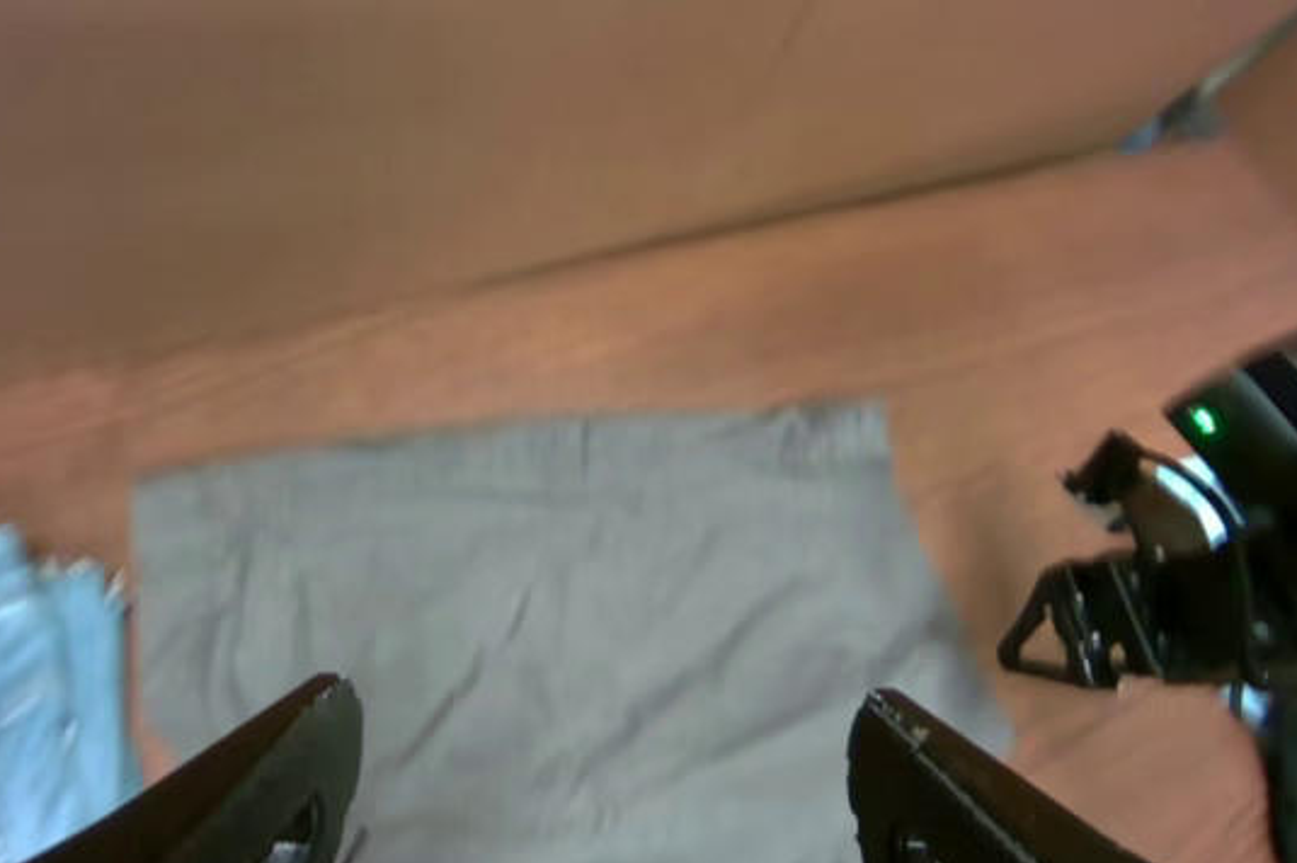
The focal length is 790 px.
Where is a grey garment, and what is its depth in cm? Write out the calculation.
Location: (612, 597)
Endpoints: (144, 676), (960, 630)
Size in pixels = √((960 - 144)² + (676 - 630)²) = 817 px
Physical size ≈ 53.3 cm
Distance from the camera = focal length × physical size / size in pixels = 790 × 53.3 / 817 = 51.5 cm
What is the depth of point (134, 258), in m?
0.43
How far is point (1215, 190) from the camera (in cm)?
82.8
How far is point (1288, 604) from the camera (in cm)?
35.2
